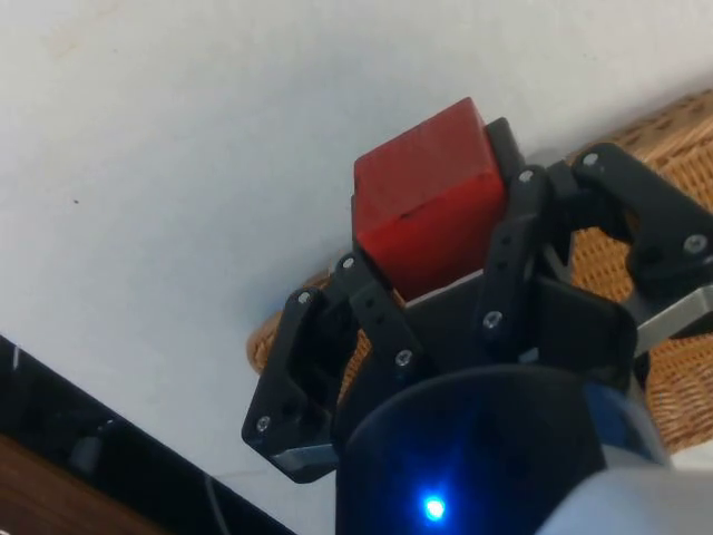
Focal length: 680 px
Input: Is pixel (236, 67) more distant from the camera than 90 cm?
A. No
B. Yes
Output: A.
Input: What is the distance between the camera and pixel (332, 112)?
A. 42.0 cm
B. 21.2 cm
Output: A.
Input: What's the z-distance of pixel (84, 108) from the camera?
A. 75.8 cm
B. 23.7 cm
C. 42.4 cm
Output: C.
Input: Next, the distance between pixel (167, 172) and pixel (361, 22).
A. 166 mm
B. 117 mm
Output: A.
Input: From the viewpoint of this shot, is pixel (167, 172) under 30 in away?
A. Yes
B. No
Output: A.
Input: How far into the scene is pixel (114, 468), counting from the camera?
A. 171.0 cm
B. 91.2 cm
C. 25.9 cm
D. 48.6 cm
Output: A.
